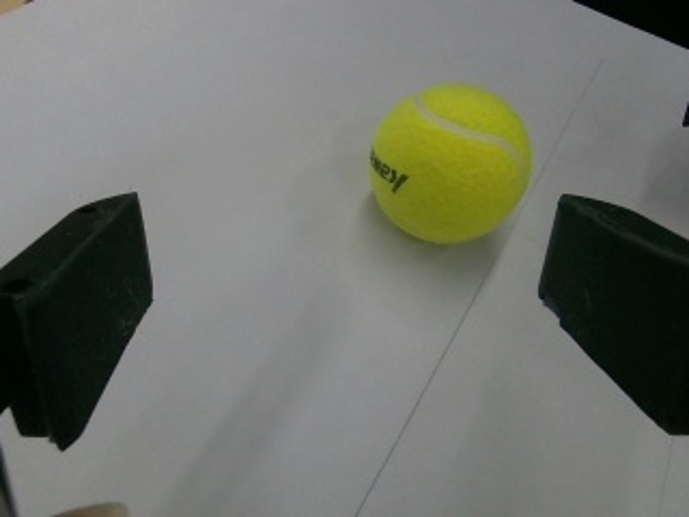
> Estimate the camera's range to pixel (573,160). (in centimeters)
27.4 cm
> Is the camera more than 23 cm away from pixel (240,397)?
no
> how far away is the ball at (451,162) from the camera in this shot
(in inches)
6.9 in
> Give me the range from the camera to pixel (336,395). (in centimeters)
17.5 cm
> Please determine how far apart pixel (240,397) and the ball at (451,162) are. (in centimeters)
11.5 cm
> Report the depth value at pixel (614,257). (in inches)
3.2 in
